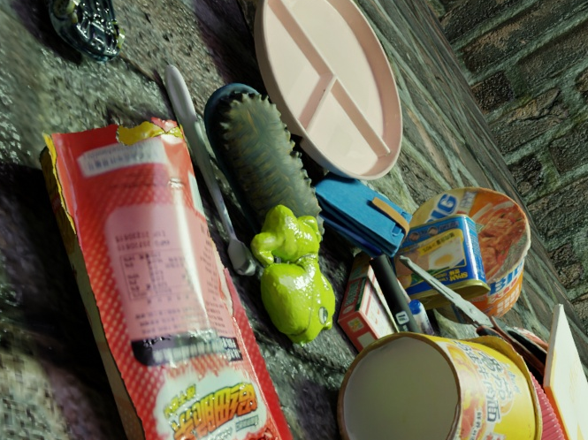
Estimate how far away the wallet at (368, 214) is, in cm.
82.6
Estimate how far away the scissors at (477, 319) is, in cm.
82.2
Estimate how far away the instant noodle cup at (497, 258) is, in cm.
99.7
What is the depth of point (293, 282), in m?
0.587
